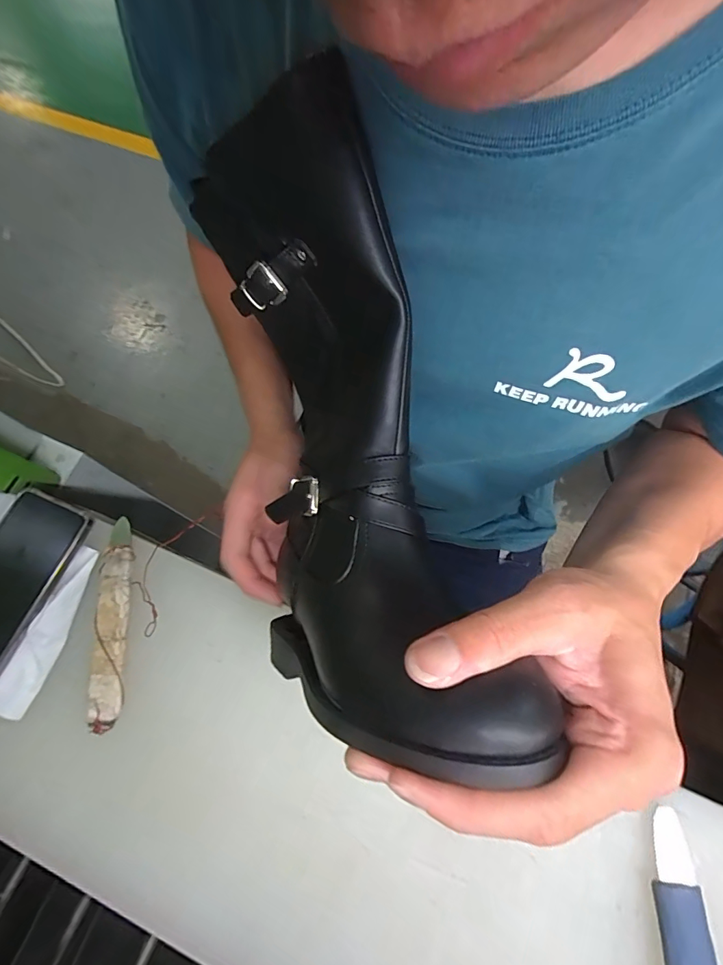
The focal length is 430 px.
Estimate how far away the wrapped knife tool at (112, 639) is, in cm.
35.9
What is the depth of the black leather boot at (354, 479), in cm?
22.1
